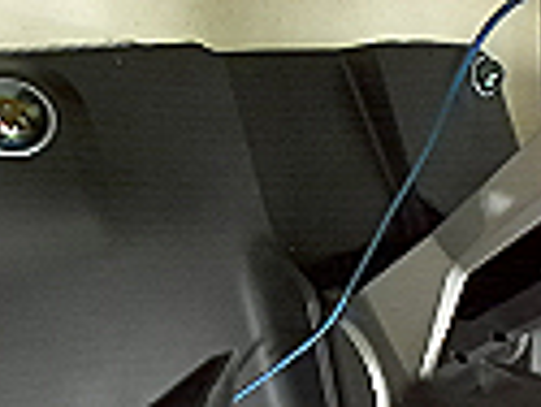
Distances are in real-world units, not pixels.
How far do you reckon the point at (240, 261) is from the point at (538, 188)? 21.8 cm.
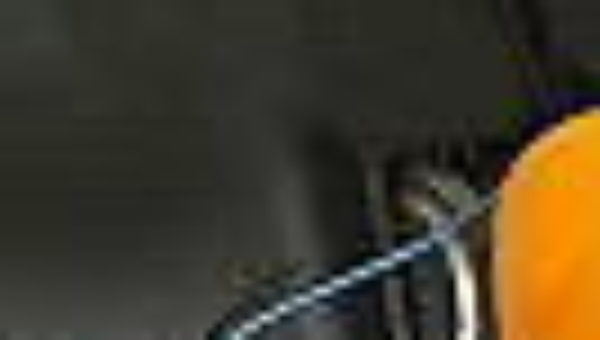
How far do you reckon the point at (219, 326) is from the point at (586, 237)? 30.9 cm.
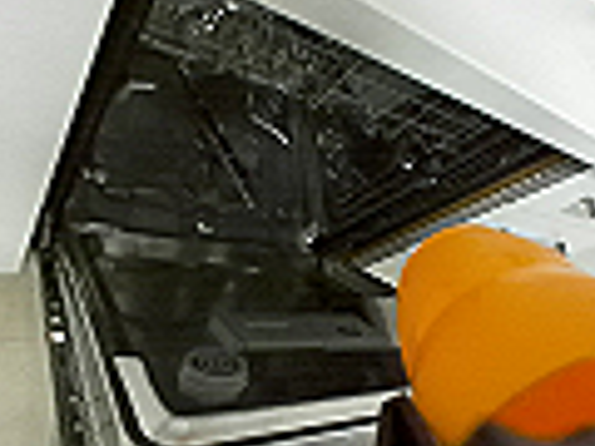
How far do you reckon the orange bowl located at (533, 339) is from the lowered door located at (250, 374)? 31.2 cm.
